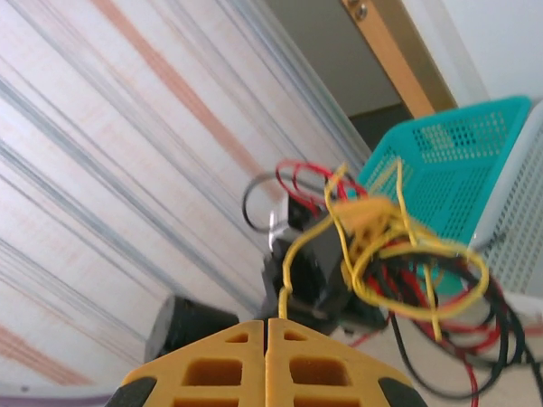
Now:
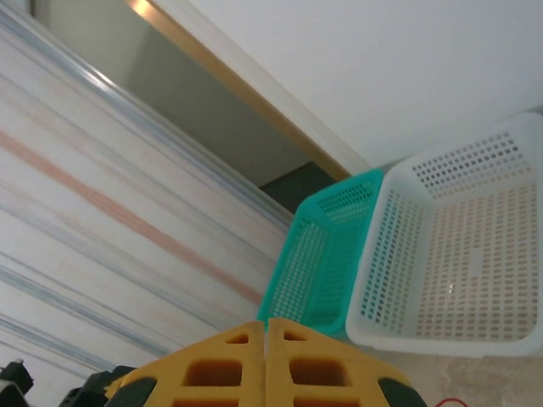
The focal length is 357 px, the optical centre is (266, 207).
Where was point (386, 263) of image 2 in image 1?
[521, 211]
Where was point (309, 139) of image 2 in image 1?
[425, 50]
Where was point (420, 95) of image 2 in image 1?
out of view
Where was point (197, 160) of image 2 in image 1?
[277, 51]
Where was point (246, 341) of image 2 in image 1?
on the gripper
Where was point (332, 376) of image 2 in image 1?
on the gripper
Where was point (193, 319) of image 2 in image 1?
[235, 231]
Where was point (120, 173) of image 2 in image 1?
[189, 40]
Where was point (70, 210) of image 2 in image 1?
[125, 67]
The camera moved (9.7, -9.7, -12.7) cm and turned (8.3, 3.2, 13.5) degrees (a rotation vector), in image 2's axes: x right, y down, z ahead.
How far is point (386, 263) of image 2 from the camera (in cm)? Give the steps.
Same point in image 1: (521, 211)
Lens distortion: small
Without the rotation = (521, 211) rotated by (-8.3, -3.2, -13.5) degrees = (492, 206)
Disparity in x = 492 - 386 = 106 px
Pixels from centre = 492 - 266 = 226 px
Depth = (focal length * move right - pixels from centre * move ahead) / disparity = (357 * 9.7 - 226 * (-12.7)) / 106 = (3462.9 - (-2870.2)) / 106 = 6333.1 / 106 = 59.7 cm
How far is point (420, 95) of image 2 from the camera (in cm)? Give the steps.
Same point in image 1: out of view, so can't triangulate
Estimated depth: about 65.9 cm
